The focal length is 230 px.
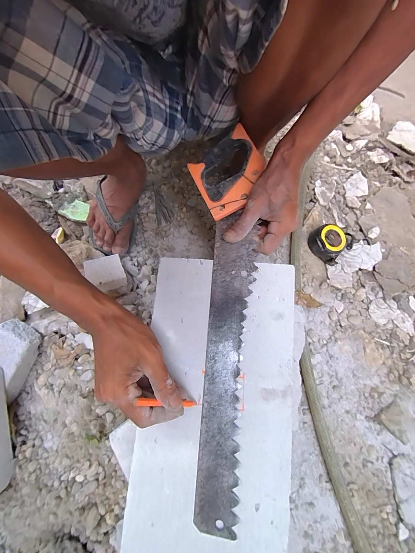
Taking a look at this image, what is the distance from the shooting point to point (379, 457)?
1.313 feet

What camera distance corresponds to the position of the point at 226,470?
0.286 m

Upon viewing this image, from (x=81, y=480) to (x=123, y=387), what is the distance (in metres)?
0.300

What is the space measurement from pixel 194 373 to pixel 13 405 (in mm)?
393

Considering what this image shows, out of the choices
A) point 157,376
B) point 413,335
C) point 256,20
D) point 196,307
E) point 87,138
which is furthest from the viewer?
point 413,335

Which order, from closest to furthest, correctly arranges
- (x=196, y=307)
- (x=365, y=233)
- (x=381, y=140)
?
(x=196, y=307) → (x=365, y=233) → (x=381, y=140)

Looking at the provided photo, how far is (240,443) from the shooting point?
29.4cm

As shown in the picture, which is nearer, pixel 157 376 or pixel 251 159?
pixel 157 376

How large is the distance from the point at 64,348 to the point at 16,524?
0.281 meters

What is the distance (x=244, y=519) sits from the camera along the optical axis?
27.5 cm

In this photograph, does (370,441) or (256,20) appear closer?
(256,20)

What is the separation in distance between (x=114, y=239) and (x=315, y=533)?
25.18 inches

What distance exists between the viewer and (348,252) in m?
0.522

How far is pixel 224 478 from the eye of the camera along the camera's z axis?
28.5 cm

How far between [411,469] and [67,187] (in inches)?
36.17

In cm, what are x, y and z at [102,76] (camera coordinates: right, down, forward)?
(-8.1, -15.4, 17.9)

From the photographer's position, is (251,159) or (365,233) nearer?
(251,159)

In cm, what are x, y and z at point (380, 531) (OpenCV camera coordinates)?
(27.6, 40.8, 37.2)

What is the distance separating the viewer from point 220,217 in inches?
14.15

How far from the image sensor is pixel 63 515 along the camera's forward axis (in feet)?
1.221

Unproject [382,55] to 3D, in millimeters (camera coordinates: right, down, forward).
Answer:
(184, -233, 245)

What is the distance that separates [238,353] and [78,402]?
0.318 m

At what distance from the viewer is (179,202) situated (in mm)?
564
